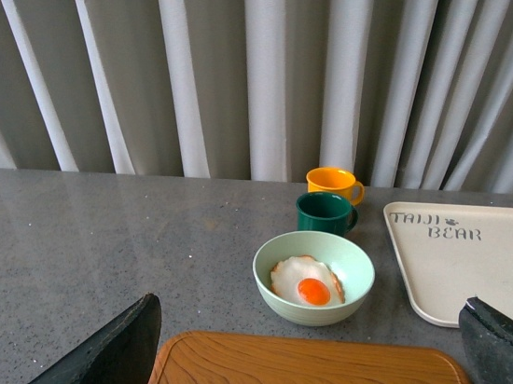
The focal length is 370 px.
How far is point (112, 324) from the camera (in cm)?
8.3
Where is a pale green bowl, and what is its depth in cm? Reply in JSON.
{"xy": [343, 256], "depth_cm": 44.2}
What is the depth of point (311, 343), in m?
0.37
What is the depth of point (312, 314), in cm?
34.8
